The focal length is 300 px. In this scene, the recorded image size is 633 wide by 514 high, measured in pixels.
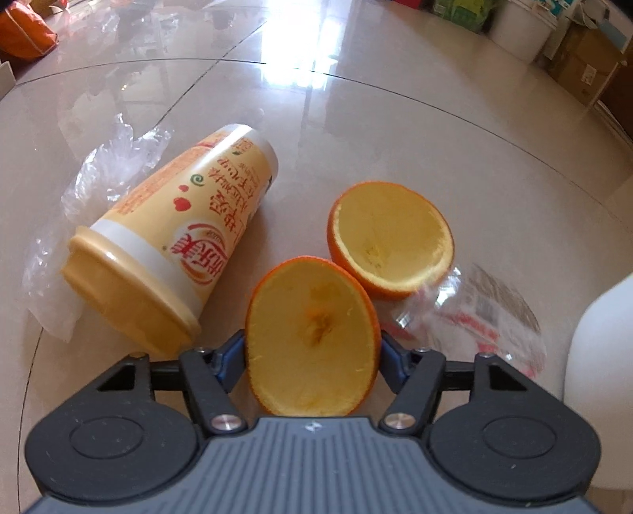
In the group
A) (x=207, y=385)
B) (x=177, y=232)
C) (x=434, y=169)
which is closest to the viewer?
(x=207, y=385)

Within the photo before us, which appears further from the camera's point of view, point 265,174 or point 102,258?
point 265,174

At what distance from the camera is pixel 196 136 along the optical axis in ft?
0.752

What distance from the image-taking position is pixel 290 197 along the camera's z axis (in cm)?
21.1

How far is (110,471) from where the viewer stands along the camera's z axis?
3.5 cm

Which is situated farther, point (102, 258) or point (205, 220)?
point (205, 220)

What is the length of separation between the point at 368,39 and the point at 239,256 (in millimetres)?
451

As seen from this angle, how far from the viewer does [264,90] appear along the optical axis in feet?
0.895

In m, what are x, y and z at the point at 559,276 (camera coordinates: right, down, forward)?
(0.258, 0.015, 0.232)

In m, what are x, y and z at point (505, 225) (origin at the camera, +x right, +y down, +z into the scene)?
(0.184, -0.036, 0.243)

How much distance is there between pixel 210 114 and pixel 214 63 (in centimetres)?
11.8

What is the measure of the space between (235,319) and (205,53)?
358mm

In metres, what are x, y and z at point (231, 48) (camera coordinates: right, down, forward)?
(-0.116, -0.296, 0.316)

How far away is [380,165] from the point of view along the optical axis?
0.794ft

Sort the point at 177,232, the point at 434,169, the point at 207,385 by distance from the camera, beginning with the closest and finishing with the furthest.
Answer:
the point at 207,385 → the point at 177,232 → the point at 434,169

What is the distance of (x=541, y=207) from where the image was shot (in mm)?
272

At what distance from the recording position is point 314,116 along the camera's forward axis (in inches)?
10.26

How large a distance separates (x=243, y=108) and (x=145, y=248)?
207mm

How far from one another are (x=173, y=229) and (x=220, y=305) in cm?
6.8

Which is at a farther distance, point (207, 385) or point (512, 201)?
point (512, 201)

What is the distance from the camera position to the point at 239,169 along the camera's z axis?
0.504 feet

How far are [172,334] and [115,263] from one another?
0.037 meters

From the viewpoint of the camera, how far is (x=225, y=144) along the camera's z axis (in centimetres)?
15.6
